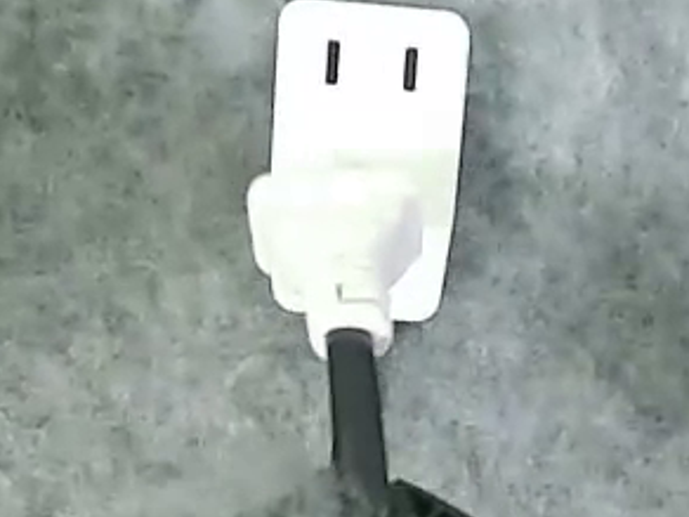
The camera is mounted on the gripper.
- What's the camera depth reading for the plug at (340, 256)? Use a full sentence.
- The camera's distance to the plug at (340, 256) comes out to 6.2 in.
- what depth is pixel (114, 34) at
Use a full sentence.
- From the viewpoint of this photo, pixel (114, 34) is 7.3 in away.
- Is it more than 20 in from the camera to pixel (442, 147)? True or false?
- False.
